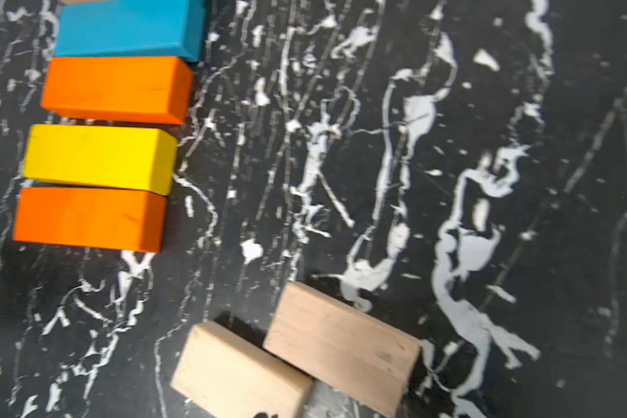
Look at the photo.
**How far from the camera would you say the short plain-wood block seen at [347, 349] is? In centimetres, please.**
13.0 cm

**Determine the physical width of the yellow block seen at [115, 157]. In centimetres, please.**
3.0 cm

**I want to know how far the yellow block seen at [115, 157] is from the camera. In centimetres, please.**
16.9 cm

